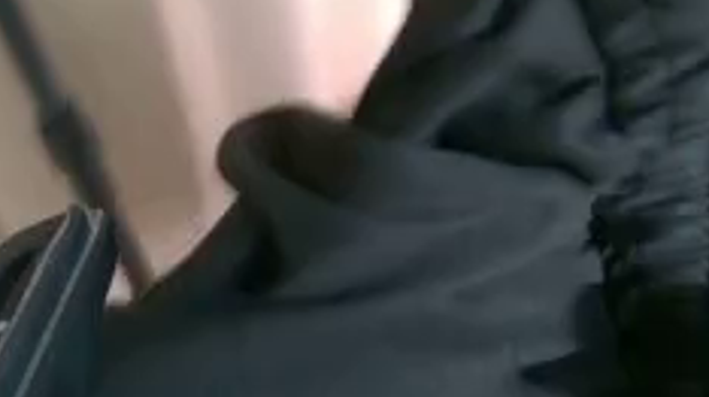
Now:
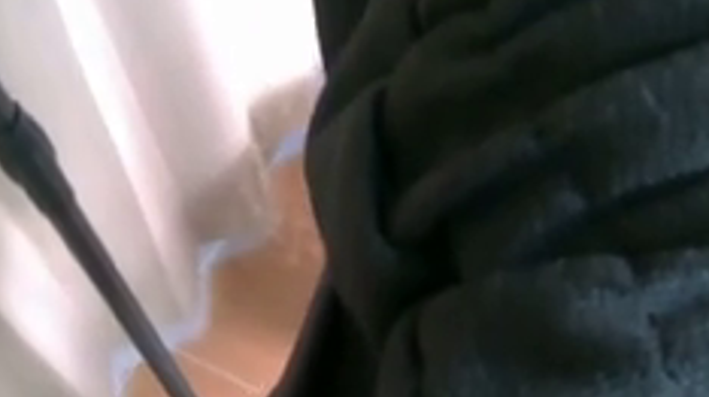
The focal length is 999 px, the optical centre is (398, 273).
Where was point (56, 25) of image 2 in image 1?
out of view
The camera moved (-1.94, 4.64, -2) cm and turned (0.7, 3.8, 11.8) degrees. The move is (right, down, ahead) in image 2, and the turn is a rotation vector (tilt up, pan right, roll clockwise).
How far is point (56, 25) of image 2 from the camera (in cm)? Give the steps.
In image 1: out of view, so can't triangulate
Estimated depth ≈ 93.8 cm
